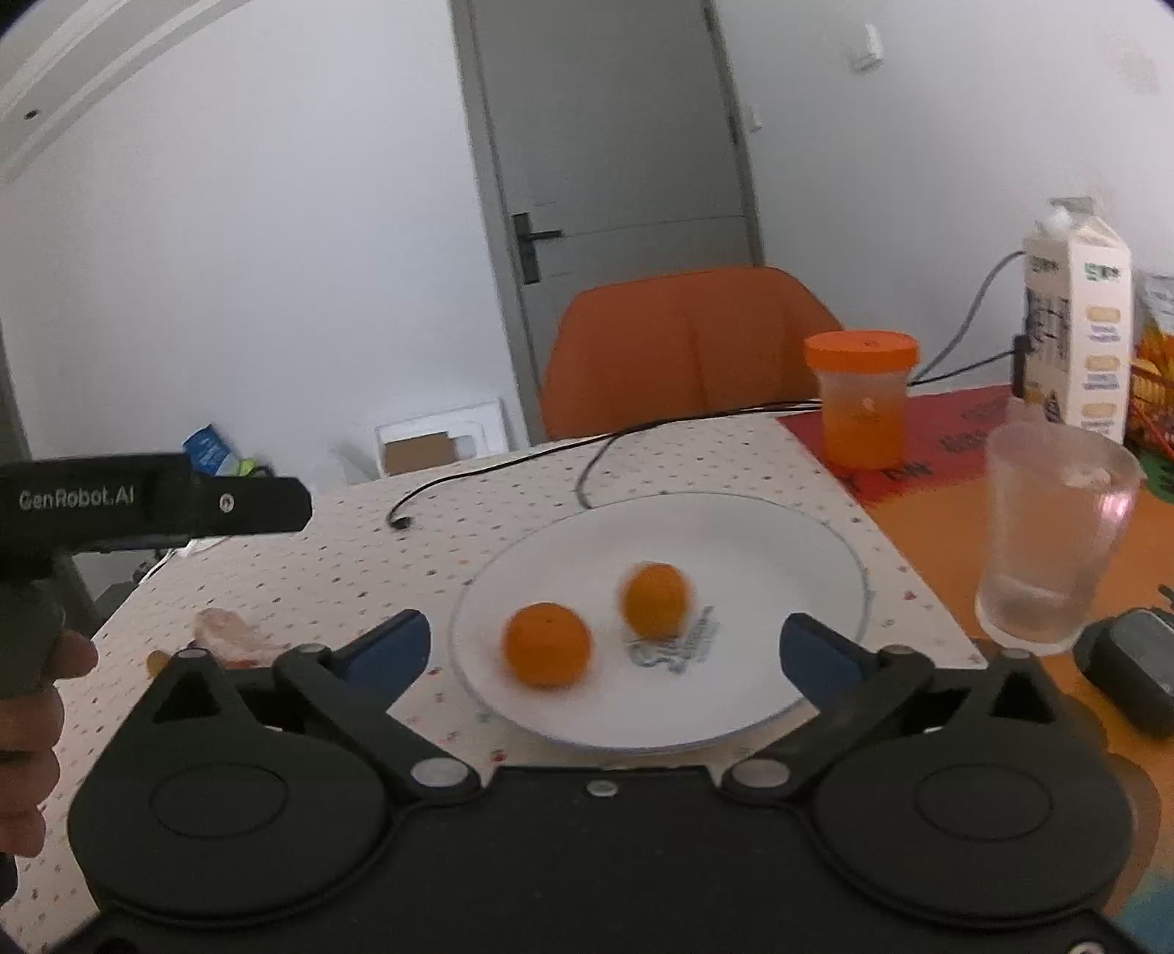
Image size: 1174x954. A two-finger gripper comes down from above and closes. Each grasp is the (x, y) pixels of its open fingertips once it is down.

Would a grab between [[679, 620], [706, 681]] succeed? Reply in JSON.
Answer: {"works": false, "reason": "finger_hits_object"}

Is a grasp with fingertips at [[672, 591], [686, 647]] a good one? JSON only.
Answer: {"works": true}

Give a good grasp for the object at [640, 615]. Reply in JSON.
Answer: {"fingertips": [[602, 631], [714, 611]]}

